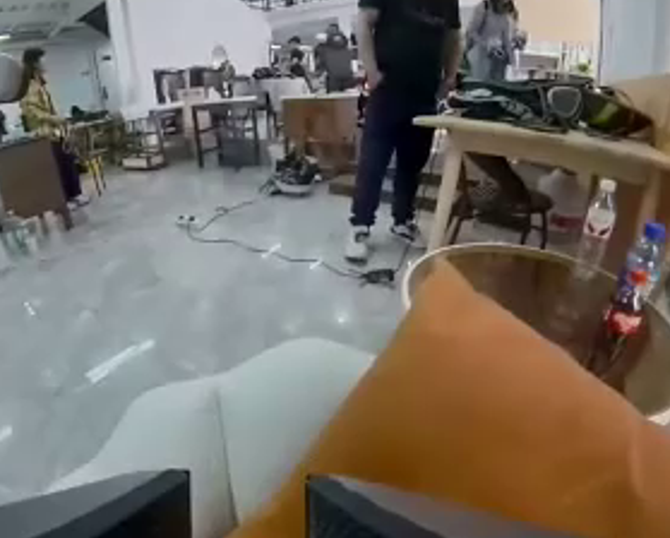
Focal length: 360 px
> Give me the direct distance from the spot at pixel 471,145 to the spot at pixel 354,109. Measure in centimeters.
230.0 centimeters
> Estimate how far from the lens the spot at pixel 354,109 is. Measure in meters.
3.098 meters
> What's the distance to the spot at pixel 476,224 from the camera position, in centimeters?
230.1 centimeters
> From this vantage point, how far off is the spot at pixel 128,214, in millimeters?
2539 millimeters
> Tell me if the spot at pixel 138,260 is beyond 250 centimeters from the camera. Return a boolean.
false
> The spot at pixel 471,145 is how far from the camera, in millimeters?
1047 millimeters
